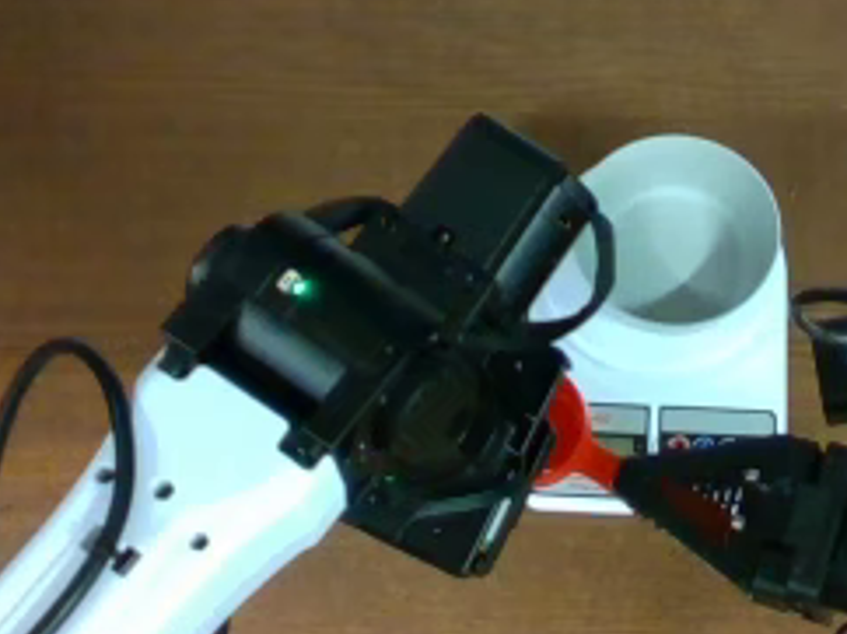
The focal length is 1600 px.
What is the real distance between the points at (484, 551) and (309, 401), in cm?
19.2
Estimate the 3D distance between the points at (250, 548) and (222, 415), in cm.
3.9
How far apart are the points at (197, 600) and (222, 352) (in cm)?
7.2
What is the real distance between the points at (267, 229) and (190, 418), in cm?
6.5
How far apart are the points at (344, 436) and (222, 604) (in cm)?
6.3
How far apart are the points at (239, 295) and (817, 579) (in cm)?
26.9
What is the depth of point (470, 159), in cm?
54.3
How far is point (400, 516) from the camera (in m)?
0.641
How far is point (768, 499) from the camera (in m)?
0.666
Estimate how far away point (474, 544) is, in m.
0.631
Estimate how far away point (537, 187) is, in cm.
54.0
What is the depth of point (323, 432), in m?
0.458
